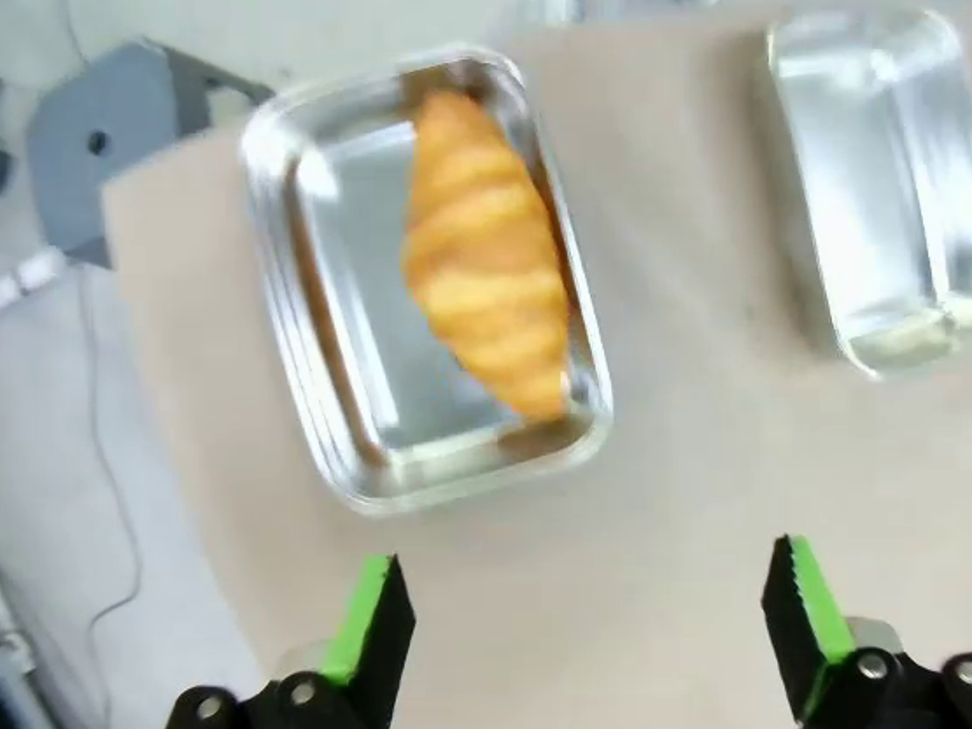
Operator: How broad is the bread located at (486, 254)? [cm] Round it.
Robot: 6 centimeters.
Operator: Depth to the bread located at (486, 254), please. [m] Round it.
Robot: 0.24 meters.
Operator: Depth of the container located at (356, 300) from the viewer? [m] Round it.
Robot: 0.30 meters.
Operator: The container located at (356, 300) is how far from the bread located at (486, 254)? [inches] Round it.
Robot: 4 inches.
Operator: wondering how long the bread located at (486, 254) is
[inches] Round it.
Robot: 6 inches.
